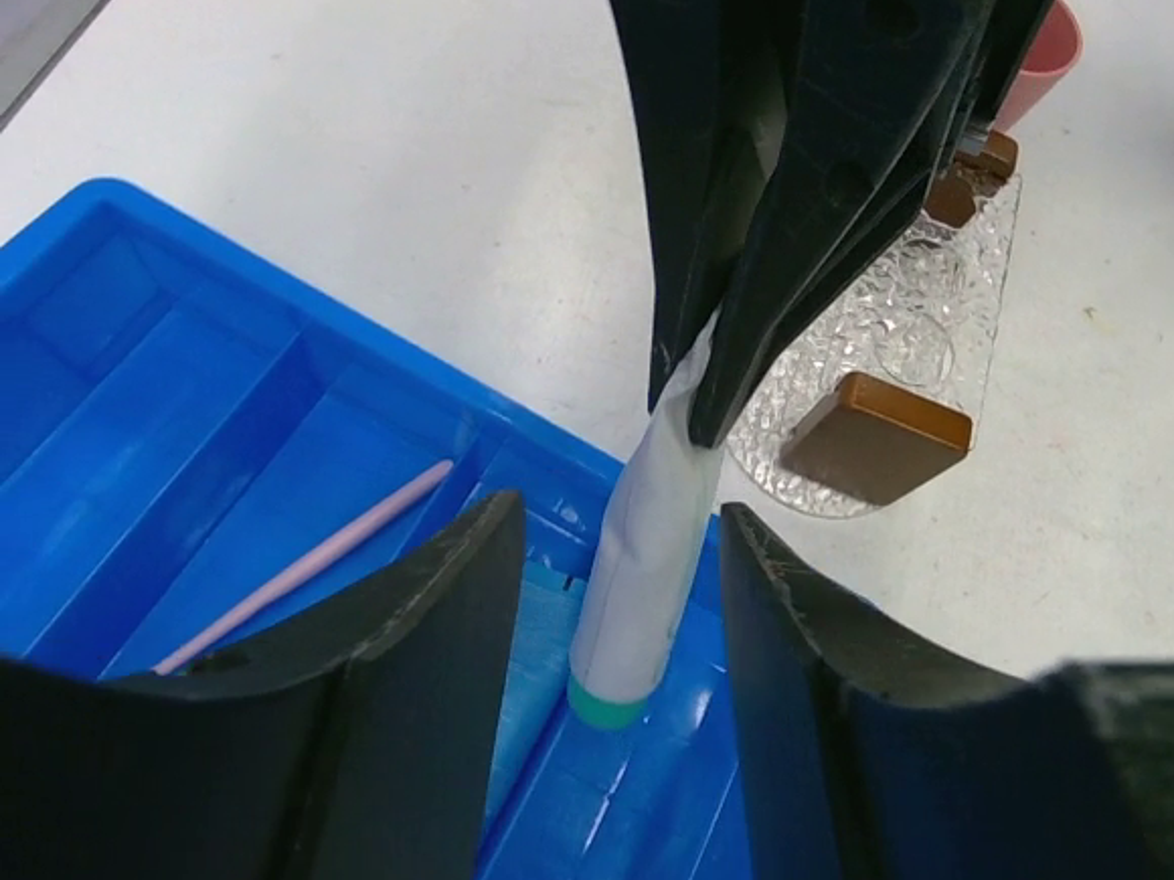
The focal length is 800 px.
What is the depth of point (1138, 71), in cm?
59.2
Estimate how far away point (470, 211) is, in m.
0.425
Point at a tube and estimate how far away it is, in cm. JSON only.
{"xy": [644, 577], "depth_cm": 21.0}
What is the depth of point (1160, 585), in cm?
42.5
